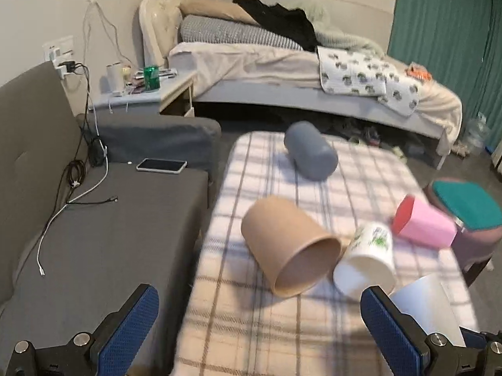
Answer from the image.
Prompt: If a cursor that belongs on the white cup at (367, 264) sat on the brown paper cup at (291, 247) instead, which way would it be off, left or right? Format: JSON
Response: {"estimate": "left"}

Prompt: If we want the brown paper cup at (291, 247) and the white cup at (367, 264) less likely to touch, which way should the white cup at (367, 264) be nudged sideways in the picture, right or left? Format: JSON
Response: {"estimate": "right"}

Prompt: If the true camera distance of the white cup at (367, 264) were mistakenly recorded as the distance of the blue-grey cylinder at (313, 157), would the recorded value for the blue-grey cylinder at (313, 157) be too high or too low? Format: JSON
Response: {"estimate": "too low"}

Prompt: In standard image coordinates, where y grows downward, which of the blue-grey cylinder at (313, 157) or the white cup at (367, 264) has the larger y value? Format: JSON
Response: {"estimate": "the white cup"}

